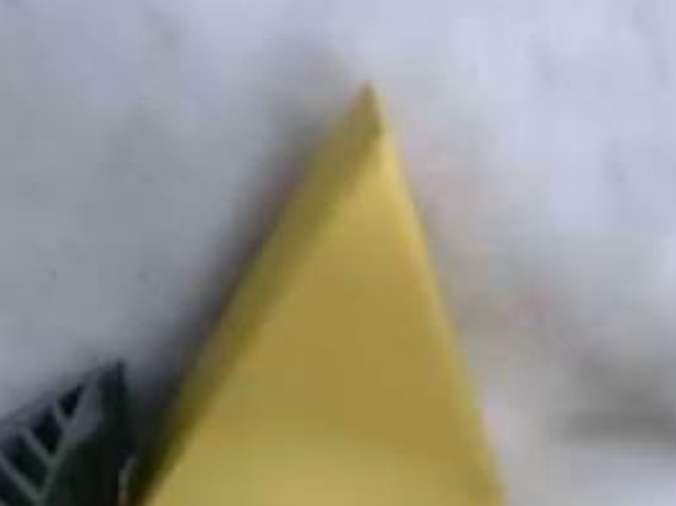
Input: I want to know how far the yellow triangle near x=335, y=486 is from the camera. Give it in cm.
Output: about 11.3 centimeters
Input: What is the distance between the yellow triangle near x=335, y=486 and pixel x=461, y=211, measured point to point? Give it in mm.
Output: about 29 millimeters
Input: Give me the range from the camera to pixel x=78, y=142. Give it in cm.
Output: about 9.8 centimeters
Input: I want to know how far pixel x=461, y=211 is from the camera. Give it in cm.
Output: about 10.7 centimeters
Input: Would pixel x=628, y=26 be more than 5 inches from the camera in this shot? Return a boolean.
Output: false
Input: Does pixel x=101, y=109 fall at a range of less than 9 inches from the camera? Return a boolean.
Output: true
